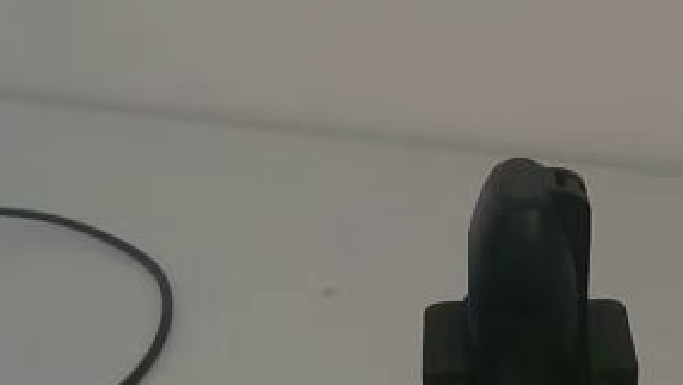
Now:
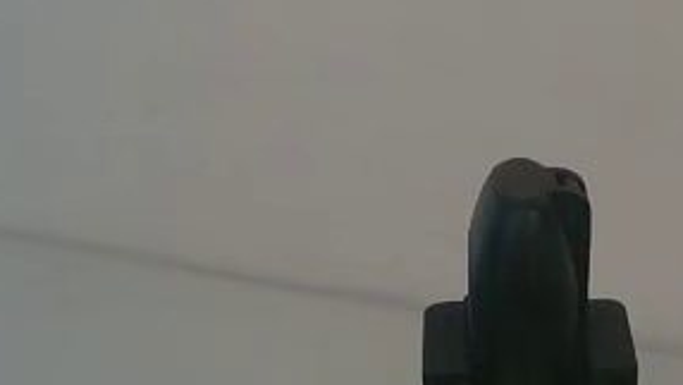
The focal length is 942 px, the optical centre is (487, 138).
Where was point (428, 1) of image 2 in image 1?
out of view
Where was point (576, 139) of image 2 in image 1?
out of view
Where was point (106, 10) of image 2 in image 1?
out of view
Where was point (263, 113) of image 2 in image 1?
out of view
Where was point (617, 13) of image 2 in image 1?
out of view
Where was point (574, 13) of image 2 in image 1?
out of view
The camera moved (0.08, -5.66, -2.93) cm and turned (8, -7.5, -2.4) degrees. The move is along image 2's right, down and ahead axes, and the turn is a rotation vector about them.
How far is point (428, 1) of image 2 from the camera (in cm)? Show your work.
Match in image 1: out of view, so can't triangulate
Estimated depth ≈ 60.3 cm
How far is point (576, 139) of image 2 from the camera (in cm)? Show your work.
Match in image 1: out of view, so can't triangulate
Estimated depth ≈ 60.8 cm
